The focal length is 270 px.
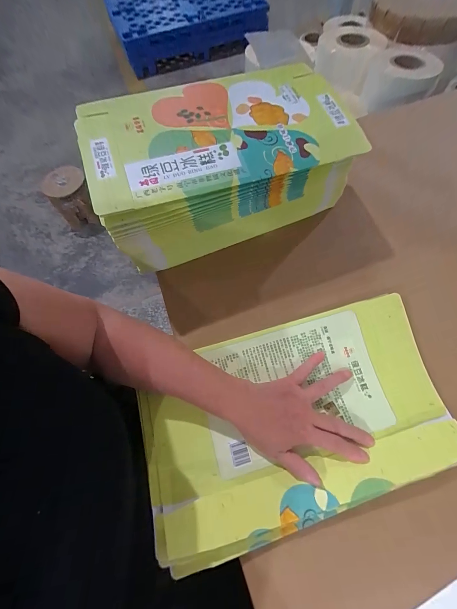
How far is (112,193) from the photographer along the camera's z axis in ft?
1.052

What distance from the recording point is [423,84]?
2.427 feet

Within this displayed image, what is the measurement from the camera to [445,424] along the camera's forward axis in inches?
13.45

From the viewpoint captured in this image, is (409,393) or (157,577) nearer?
(157,577)

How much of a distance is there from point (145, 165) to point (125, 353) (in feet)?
0.781

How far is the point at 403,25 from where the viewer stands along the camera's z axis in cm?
77.5

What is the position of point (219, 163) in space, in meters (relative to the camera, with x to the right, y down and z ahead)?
(-0.012, -0.186, 0.353)

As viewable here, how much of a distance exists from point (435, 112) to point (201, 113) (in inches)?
24.41

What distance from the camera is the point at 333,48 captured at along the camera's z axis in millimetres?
784

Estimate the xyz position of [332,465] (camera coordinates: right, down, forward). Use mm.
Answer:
(129, 200, 333)

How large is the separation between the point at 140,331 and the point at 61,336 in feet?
0.308

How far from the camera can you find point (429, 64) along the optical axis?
0.703 m

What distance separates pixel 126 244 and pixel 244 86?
30.1cm

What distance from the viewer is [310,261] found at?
50.2cm

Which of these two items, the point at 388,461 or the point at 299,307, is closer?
the point at 388,461

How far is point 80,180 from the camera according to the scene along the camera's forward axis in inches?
47.68

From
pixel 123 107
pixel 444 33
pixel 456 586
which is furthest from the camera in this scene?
pixel 444 33

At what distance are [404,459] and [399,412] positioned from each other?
5.6 cm

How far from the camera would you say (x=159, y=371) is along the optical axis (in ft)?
1.108

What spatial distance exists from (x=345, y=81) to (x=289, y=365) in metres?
0.969

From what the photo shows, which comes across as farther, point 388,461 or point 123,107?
point 123,107

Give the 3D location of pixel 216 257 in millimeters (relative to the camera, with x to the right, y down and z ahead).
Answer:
(-21, -84, 475)

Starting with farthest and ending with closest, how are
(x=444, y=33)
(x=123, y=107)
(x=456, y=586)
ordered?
(x=444, y=33) > (x=123, y=107) > (x=456, y=586)
